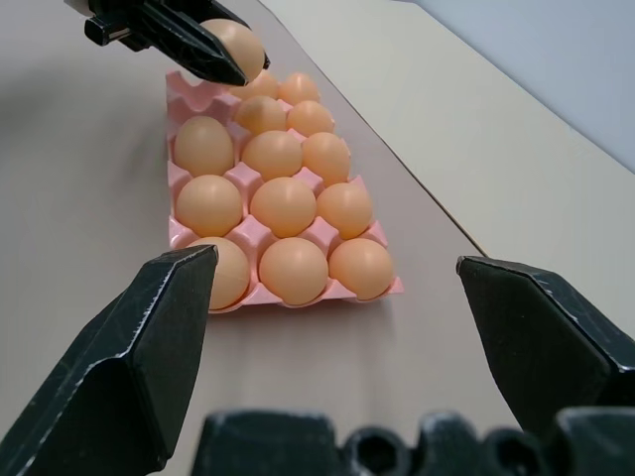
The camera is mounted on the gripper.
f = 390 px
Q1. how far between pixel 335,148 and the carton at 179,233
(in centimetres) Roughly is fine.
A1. Somewhere around 13 centimetres.

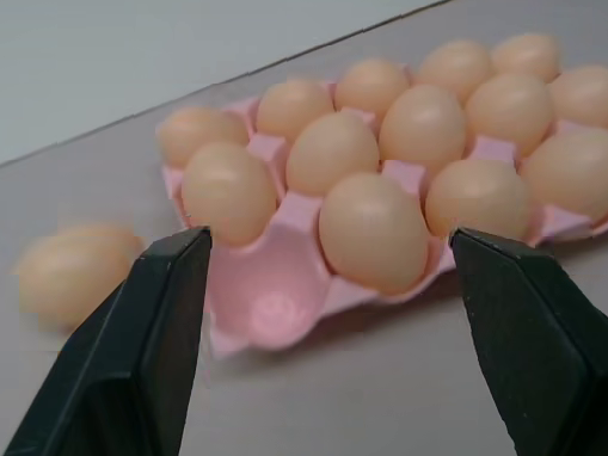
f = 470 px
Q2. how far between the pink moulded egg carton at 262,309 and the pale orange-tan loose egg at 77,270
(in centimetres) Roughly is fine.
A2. Somewhere around 7 centimetres.

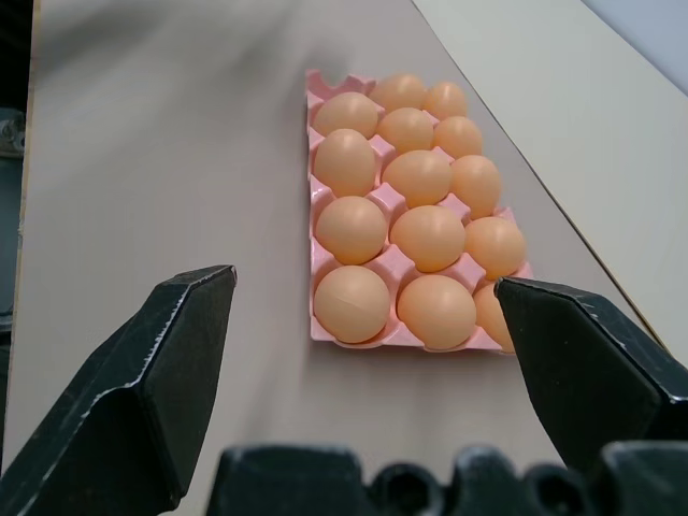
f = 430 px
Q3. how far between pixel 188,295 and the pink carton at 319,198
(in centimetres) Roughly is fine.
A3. Somewhere around 18 centimetres.

